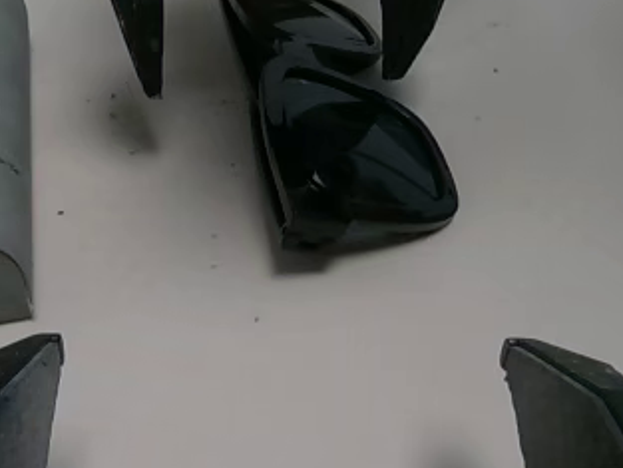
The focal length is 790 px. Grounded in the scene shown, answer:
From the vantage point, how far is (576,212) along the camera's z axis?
206 mm

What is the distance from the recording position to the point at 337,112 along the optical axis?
0.711 feet

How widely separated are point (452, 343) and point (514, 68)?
12.5cm

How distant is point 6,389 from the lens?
9.9cm

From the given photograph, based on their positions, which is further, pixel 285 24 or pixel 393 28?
pixel 285 24

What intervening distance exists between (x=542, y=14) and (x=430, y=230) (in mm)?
132

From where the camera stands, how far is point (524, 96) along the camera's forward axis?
250 mm

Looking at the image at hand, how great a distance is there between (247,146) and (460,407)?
107 millimetres

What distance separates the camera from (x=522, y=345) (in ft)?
0.402

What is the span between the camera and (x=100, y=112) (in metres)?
0.249

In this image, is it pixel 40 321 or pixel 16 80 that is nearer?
pixel 40 321

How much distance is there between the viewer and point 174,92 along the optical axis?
258 mm

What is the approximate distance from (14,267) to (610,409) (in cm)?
12.8

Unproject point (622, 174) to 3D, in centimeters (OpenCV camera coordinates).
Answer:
(8.0, -1.5, 21.8)

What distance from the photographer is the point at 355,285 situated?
7.30 inches

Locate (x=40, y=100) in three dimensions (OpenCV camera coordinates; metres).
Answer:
(-0.091, -0.045, 0.256)

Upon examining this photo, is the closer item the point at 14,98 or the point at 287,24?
the point at 14,98
